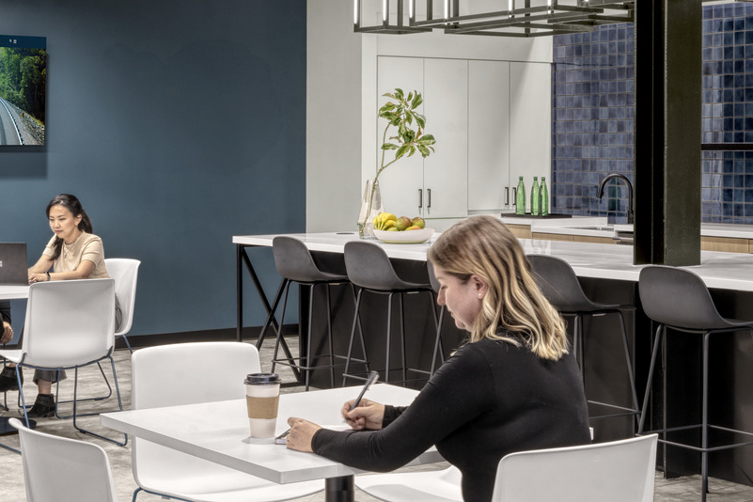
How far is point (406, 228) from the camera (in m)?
8.062
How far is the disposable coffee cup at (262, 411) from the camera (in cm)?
342.8
